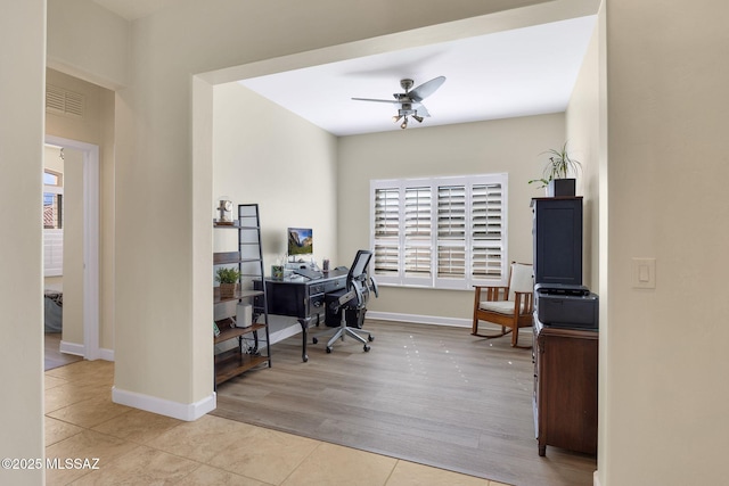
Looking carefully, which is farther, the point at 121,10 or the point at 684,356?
the point at 121,10

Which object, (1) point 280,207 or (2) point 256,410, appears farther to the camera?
(1) point 280,207

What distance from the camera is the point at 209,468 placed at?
6.74 feet

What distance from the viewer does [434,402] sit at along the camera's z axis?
114 inches

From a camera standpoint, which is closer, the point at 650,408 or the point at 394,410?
the point at 650,408

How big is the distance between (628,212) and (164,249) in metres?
2.80

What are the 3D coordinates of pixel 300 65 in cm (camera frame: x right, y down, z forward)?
(-43, -118, 245)

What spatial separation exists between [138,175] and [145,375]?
148cm

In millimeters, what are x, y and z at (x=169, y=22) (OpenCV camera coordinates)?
(-1404, -1588, 2648)

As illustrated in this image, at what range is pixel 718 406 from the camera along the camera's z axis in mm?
1506

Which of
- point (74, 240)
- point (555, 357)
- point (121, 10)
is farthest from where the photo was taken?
point (74, 240)

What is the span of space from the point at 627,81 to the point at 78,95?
14.8 feet

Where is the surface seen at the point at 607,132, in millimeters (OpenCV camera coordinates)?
(1096, -498, 1660)

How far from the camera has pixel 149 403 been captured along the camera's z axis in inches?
106

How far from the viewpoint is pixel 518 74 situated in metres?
3.62

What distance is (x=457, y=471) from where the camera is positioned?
2.03 m

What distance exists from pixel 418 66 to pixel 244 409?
10.9 ft

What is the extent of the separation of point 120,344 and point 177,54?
2.20 m

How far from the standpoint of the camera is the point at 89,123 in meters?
3.73

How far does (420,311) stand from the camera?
5.46 m

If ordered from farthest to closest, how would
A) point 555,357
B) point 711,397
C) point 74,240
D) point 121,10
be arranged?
point 74,240 > point 121,10 > point 555,357 > point 711,397

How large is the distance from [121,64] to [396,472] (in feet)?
10.9

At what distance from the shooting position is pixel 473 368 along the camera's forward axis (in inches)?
142
